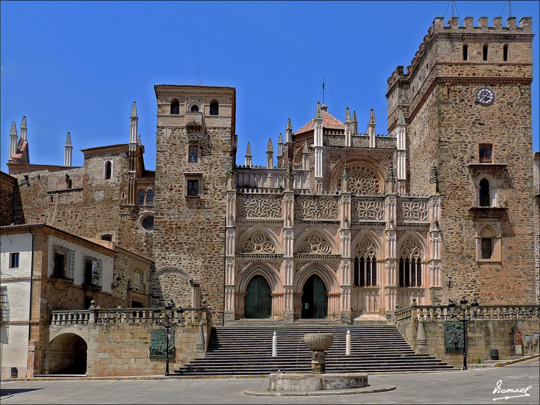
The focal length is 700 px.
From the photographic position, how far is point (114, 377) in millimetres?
32625

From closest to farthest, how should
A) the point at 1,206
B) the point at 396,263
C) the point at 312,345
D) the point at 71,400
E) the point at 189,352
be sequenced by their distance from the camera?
the point at 71,400 → the point at 312,345 → the point at 189,352 → the point at 396,263 → the point at 1,206

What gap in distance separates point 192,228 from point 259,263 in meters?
4.79

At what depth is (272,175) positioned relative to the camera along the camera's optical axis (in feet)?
152

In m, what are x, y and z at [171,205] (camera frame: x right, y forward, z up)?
(-6.14, 43.75, -0.18)

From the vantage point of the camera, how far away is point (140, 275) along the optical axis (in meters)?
43.5

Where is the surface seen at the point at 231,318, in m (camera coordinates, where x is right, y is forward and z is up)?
(-2.25, 41.34, -6.83)

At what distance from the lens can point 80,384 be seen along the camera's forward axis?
2938cm

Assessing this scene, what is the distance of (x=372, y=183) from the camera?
4994cm

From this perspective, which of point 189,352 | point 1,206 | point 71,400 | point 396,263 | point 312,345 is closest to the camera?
point 71,400

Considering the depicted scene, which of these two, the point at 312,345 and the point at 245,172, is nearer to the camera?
the point at 312,345

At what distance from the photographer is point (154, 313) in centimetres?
3500

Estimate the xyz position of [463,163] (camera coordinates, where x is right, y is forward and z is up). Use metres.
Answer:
(11.89, 43.31, 2.42)

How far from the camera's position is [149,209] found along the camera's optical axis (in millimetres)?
52281

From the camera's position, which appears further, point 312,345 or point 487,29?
point 487,29

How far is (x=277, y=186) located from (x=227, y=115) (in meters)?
5.72

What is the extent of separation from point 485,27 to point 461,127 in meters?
6.54

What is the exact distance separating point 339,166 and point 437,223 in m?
9.23

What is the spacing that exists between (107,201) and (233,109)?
12.7 meters

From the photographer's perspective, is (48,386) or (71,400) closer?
(71,400)

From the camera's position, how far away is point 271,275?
42.6m

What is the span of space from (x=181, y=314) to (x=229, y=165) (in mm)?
11652

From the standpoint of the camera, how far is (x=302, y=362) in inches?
1312
